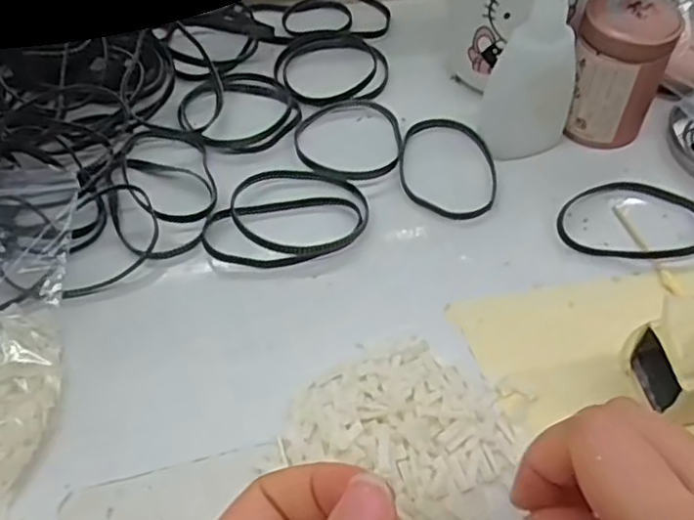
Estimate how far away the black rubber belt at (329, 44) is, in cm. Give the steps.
Endpoints: (273, 77), (386, 60)
Physical size ≈ 6.5 cm
Size in the image = √((386 − 273)² + (77 − 60)²) = 114 px
Focal length ≈ 680 px
Depth = focal length × physical size / size in the image = 680 × 6.5 / 114 = 38.8 cm
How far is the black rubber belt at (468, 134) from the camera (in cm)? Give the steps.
Endpoints: (447, 118), (448, 218)
Physical size ≈ 5.0 cm
Size in the image = √((448 − 447)² + (218 − 118)²) = 100 px
Depth = focal length × physical size / size in the image = 680 × 5.0 / 100 = 34.0 cm
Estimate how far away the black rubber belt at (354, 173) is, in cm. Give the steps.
Endpoints: (293, 141), (402, 141)
Physical size ≈ 5.7 cm
Size in the image = 402 − 293 = 109 px
Depth = focal length × physical size / size in the image = 680 × 5.7 / 109 = 35.6 cm
